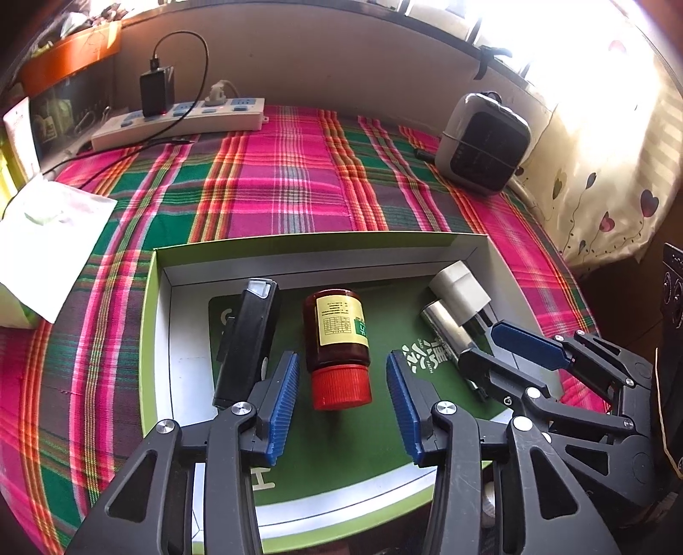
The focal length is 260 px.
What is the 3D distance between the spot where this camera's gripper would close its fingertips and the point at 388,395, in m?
0.04

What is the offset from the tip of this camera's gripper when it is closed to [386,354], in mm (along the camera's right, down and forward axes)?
(28, 4, 23)

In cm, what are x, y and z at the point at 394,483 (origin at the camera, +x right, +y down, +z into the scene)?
(2.8, 10.3, 11.1)

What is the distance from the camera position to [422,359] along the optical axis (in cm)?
15.7

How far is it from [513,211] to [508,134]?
13.6 cm

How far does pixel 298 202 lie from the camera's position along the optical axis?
21.2 centimetres

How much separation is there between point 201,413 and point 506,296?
22.4 cm

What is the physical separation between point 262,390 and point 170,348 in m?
0.07

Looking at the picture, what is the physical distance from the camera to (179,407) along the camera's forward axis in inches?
4.19

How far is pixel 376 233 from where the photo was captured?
15.9 centimetres

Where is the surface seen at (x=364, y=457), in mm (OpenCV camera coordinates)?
(12, 87, 117)

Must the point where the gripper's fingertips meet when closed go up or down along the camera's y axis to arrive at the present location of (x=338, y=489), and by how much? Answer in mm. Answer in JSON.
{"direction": "down", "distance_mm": 64}

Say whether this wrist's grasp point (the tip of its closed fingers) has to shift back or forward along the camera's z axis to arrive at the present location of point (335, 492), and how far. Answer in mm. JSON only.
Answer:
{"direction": "back", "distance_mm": 28}

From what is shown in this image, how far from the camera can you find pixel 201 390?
115mm

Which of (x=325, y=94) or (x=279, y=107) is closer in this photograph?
(x=279, y=107)

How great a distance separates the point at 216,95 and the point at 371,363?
0.37m

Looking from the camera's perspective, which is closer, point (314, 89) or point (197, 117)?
point (197, 117)

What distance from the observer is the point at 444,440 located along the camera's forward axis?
65 millimetres

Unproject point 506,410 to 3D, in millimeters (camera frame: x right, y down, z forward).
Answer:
(120, 87, 148)

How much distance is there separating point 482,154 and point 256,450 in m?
0.37

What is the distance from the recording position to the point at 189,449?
6.1cm

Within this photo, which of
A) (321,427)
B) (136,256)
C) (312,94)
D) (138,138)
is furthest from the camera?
(312,94)

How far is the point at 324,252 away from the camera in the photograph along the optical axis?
15.9 centimetres

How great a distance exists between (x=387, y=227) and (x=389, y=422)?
0.16 metres

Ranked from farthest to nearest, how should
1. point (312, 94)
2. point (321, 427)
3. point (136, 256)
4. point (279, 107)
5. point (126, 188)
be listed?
point (312, 94)
point (279, 107)
point (126, 188)
point (136, 256)
point (321, 427)

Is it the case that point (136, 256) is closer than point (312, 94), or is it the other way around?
point (136, 256)

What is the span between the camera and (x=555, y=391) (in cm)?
13.5
